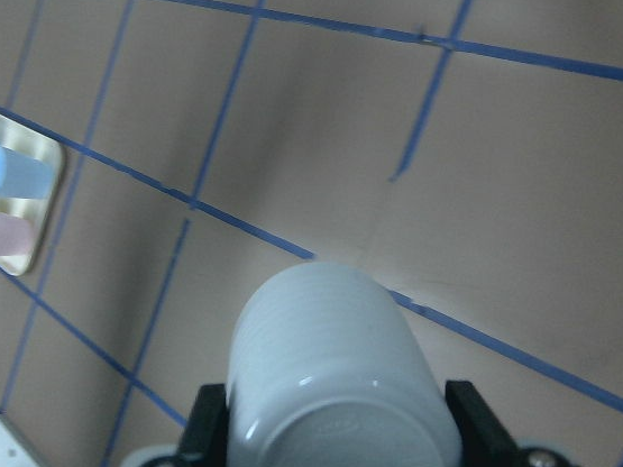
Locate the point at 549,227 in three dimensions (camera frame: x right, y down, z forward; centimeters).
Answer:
(19.2, -0.5, 42.4)

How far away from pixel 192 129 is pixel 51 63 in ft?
1.171

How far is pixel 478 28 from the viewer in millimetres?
467

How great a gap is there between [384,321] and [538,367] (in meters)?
0.318

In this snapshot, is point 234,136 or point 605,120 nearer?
point 605,120

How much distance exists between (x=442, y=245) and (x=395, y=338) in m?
0.333

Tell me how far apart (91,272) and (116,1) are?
39.7 centimetres

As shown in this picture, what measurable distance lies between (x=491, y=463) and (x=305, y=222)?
1.414 ft

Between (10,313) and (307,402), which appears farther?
(10,313)

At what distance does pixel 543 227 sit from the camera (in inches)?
16.76

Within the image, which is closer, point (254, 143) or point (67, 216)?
point (254, 143)

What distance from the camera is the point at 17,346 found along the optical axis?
789 millimetres

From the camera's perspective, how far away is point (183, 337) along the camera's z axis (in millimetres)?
615

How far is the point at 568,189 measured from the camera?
41.9 centimetres

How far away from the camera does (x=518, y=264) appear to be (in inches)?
17.06

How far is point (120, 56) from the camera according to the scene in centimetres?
73.0

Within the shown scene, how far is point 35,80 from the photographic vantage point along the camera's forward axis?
2.755ft

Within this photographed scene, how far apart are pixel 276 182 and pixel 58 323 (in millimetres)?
411

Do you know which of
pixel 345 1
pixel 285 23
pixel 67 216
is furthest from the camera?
pixel 67 216

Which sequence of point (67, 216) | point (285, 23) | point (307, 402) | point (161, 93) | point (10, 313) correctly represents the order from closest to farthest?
point (307, 402)
point (285, 23)
point (161, 93)
point (67, 216)
point (10, 313)

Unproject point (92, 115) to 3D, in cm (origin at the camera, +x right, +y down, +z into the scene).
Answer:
(-32.2, -17.4, 75.1)

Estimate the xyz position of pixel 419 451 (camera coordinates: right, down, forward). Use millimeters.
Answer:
(26, 52, 126)

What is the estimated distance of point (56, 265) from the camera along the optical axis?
759 millimetres
